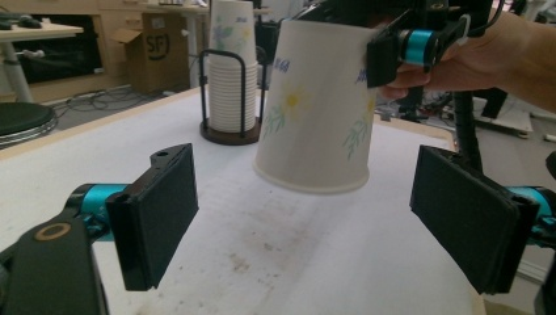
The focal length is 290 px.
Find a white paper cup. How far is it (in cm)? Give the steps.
Pixel: (311, 159)
Opposite edges: (309, 190), (327, 23)
Size in the image = sqrt((327 - 309)^2 + (190 - 23)^2) = 168 px
True size ≈ 7.8 cm
Distance = focal length * true size / size in the image = 290 * 7.8 / 168 = 13.5 cm
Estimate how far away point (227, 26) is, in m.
0.366
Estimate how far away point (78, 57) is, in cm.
244.2
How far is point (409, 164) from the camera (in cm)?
41.3
